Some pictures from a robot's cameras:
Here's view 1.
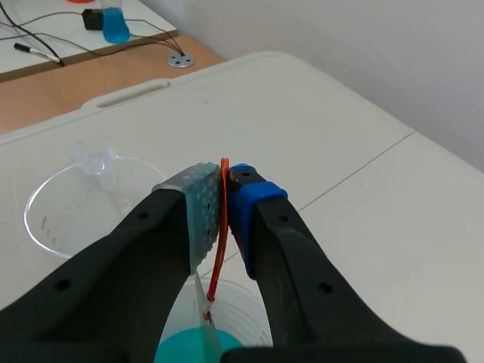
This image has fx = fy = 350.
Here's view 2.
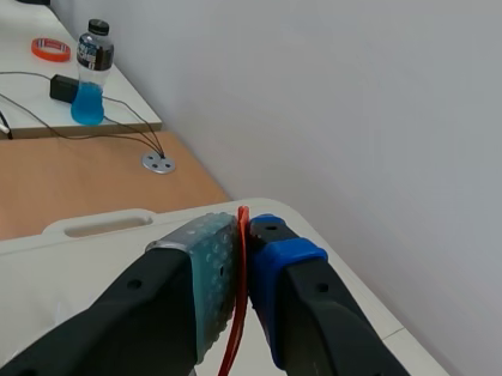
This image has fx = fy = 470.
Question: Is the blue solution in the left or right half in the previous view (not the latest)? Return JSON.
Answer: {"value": "left"}

